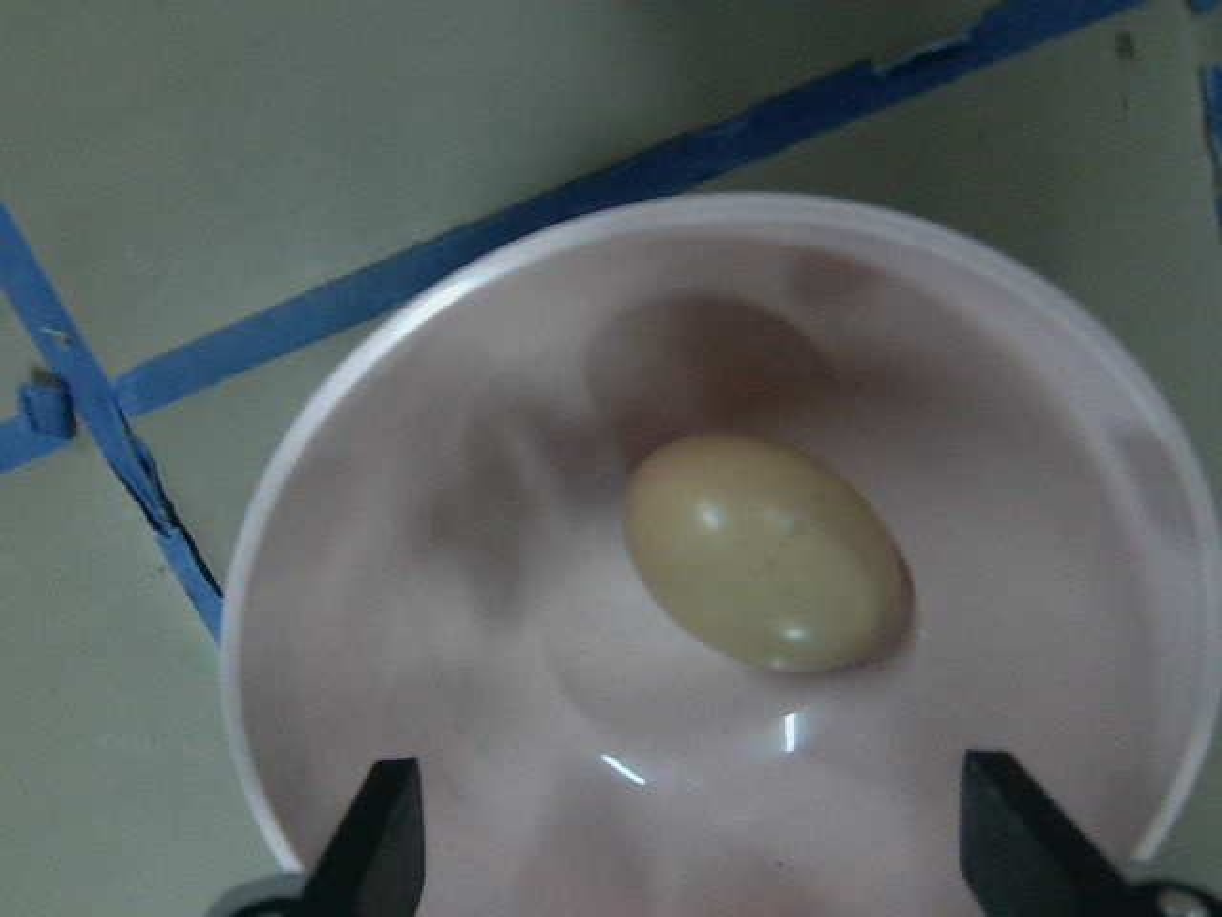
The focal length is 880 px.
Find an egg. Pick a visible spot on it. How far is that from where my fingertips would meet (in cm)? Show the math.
Where the fingertips would meet: pixel (684, 778), depth ≈ 16.0 cm
Egg: pixel (766, 554), depth ≈ 16.1 cm
Forward = object depth - fingertip depth = 16.1 - 16.0 = 0.1 cm
Right of the fingertips ≈ 1.5 cm
Down from the fingertips ≈ -4.1 cm
Total distance = √(forward² + right² + down²) = √(0.1² + 1.5² + (-4.1)²) = 4.4 cm
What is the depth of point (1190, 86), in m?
0.17
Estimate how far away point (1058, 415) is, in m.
0.14
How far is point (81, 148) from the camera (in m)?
0.17
